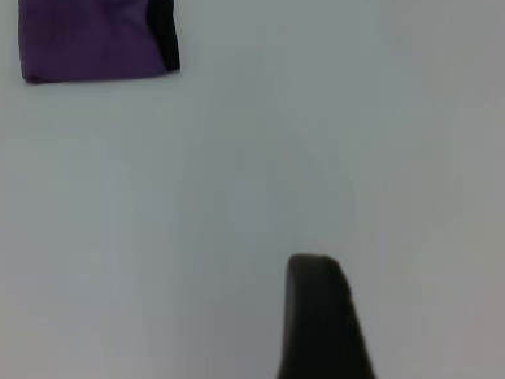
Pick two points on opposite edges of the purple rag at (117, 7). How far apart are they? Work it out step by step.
Real span ≈ 11.4 cm
Endpoints: (18, 14), (173, 4)
Span in pixels = √((173 - 18)² + (14 - 4)²) = 155 px
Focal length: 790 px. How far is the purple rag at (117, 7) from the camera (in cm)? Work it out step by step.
Depth = focal length × real span / span in pixels = 790 × 11.4 / 155 = 58.1 cm
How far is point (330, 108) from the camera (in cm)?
53.9
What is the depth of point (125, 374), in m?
0.45
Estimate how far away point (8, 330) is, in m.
0.46
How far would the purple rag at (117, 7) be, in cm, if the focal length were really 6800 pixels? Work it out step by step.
Depth = focal length × real span / span in pixels = 6800 × 11.4 / 155 = 500.1 cm
